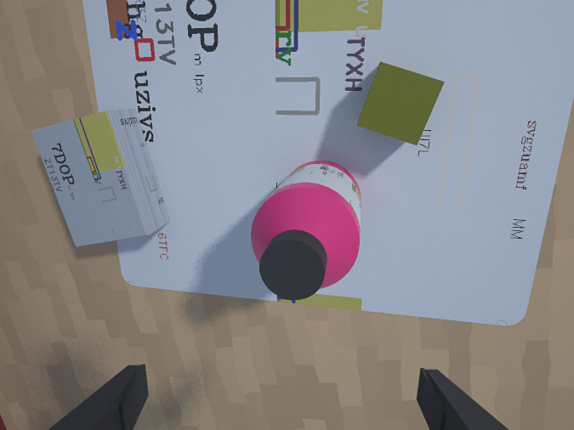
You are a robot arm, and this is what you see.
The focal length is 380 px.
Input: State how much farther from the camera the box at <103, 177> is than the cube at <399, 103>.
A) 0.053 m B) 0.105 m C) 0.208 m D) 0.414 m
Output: A
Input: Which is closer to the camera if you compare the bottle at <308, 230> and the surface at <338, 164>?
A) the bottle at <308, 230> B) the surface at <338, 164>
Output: A
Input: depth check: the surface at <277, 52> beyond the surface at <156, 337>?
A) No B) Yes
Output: A
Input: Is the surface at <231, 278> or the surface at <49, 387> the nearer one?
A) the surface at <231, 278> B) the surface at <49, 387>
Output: A
